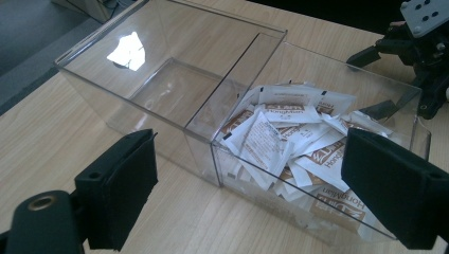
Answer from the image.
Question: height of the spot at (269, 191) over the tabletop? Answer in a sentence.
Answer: The spot at (269, 191) is 5.8 centimeters above the tabletop.

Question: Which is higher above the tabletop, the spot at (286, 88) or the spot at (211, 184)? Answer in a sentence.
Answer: The one that's higher is the spot at (286, 88).

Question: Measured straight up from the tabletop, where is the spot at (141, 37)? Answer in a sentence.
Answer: Measured up from the tabletop, the spot at (141, 37) is at 6.6 centimeters.

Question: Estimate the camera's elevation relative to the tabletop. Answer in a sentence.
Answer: The camera is 26.1 centimeters above the tabletop.

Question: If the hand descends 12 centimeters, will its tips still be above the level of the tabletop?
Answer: Yep.

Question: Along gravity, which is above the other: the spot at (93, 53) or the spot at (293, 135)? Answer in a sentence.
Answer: The one that's higher is the spot at (93, 53).

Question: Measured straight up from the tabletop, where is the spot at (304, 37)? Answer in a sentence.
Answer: Measured up from the tabletop, the spot at (304, 37) is at 0.0 centimeters.

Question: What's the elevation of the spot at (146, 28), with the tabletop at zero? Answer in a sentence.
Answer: The spot at (146, 28) is 7.2 centimeters above the tabletop.

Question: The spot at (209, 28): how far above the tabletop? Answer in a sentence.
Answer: The spot at (209, 28) is 8.2 centimeters above the tabletop.

